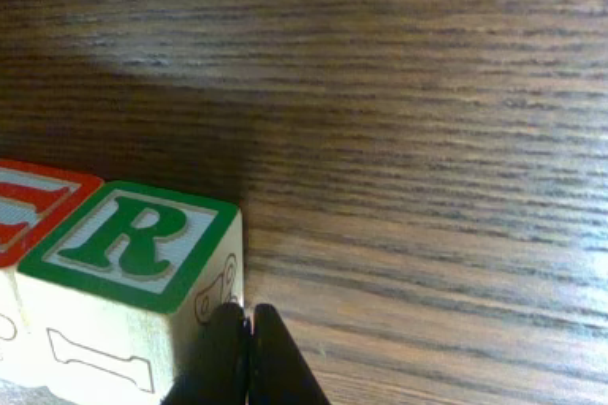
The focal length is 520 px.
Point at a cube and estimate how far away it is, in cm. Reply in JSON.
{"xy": [130, 274], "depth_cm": 8.2}
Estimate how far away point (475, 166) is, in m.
0.080
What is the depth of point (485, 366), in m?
0.096
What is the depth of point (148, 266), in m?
0.083
